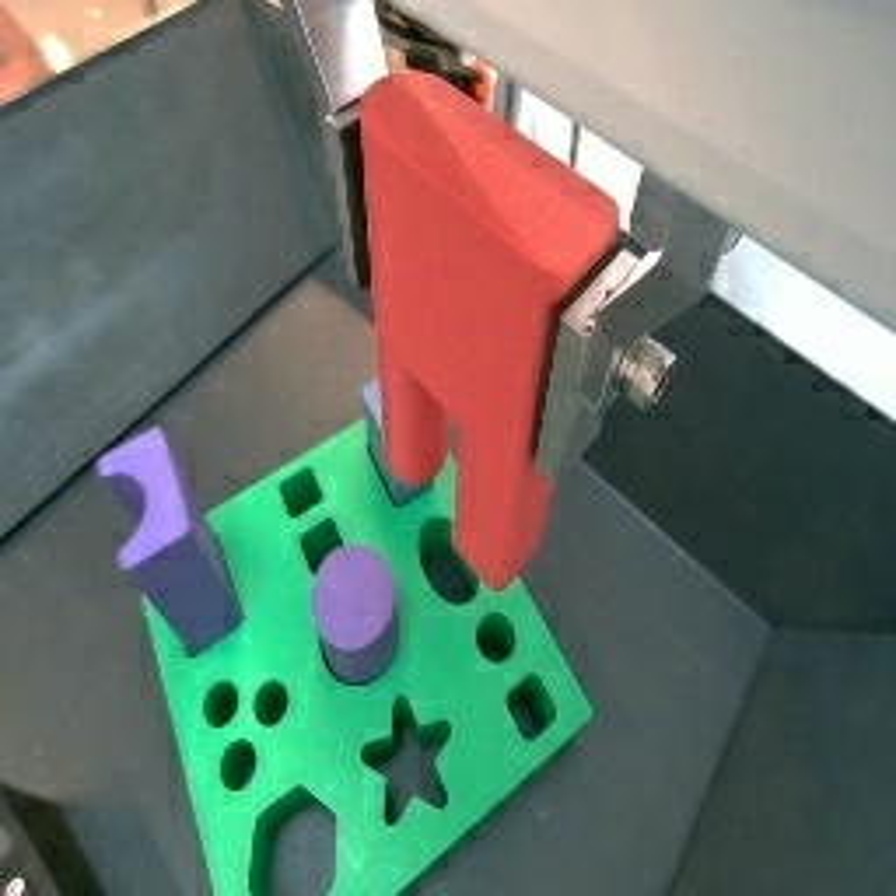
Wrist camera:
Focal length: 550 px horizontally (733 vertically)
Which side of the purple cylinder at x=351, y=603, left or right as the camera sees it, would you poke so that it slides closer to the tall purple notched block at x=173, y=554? right
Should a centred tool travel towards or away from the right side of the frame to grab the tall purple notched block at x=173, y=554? away from
